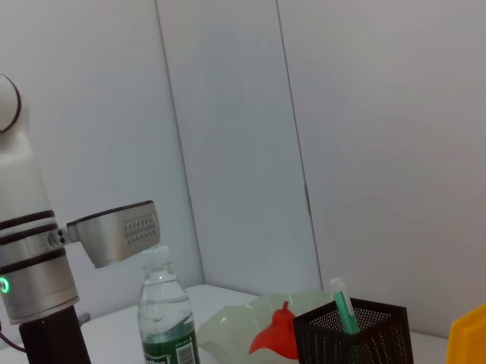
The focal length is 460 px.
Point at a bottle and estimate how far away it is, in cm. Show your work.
Pixel: (165, 318)
Opposite edges: (138, 310), (189, 302)
Size in the image = sqrt((189 - 138)^2 + (310 - 302)^2) = 52 px
True size ≈ 5.5 cm
Depth = focal length * true size / size in the image = 460 * 5.5 / 52 = 48.7 cm
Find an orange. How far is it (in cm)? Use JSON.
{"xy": [275, 337], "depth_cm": 52.0}
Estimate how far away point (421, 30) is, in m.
0.534
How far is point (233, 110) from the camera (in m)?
0.858
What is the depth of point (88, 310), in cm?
92.7
